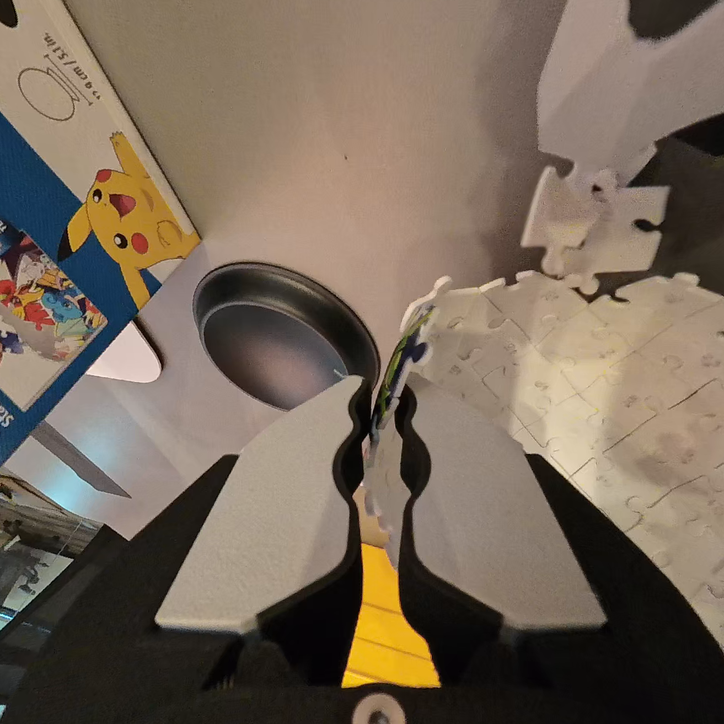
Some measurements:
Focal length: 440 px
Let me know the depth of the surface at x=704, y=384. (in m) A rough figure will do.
0.12

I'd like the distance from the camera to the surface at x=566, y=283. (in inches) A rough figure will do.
5

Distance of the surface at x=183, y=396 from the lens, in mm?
282

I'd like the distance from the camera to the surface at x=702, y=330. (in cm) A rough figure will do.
12

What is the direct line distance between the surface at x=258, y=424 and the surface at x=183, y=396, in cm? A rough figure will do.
5

